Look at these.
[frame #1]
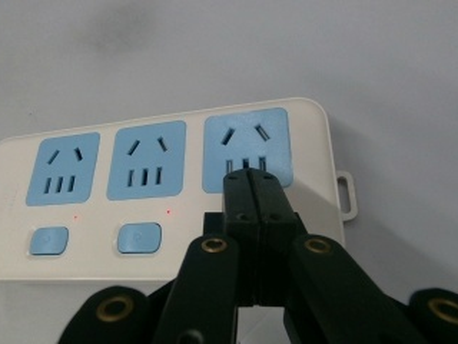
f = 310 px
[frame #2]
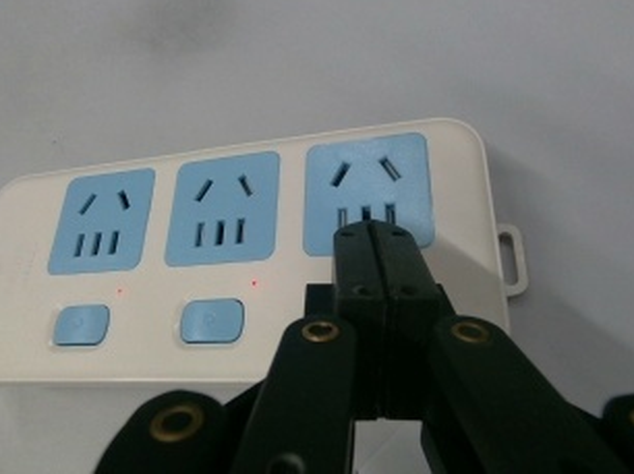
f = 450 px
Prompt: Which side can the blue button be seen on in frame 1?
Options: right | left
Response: left

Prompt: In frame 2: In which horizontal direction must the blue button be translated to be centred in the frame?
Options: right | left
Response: right

